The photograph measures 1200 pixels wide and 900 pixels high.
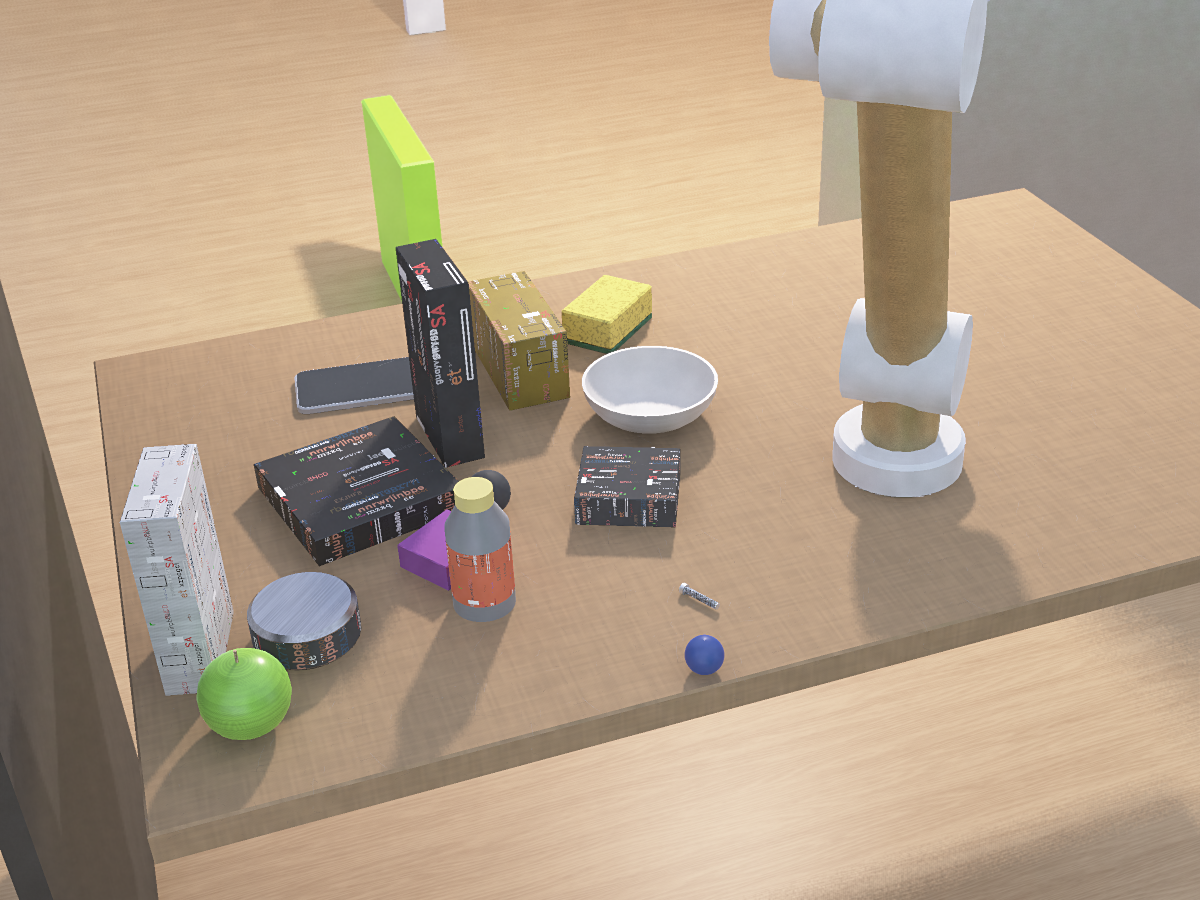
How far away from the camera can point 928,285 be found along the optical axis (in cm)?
117.4

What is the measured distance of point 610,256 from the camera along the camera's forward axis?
307.1 cm

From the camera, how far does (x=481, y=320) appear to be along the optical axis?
1.483m

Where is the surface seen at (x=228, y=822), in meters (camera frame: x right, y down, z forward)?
(-0.256, 0.257, 1.031)

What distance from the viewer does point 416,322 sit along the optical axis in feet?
4.379

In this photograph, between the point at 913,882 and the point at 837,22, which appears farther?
the point at 913,882

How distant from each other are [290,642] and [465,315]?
332 millimetres

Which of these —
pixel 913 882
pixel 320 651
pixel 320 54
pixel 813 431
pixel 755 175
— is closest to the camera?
pixel 320 651

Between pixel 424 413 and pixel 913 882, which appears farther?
pixel 913 882

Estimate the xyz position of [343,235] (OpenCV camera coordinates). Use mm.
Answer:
(-549, -459, 3199)

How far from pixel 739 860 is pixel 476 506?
79.2 centimetres

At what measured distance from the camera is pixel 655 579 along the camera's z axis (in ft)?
4.018

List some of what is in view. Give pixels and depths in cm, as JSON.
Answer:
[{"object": "box", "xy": [441, 351], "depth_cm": 130.5}, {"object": "bottle", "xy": [479, 553], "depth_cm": 115.0}]

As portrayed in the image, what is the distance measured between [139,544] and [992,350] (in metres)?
0.872

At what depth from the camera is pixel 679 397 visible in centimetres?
144.8

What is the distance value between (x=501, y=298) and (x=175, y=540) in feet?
1.713

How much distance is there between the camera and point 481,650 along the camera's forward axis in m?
1.159

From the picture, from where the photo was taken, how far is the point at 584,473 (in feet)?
4.279
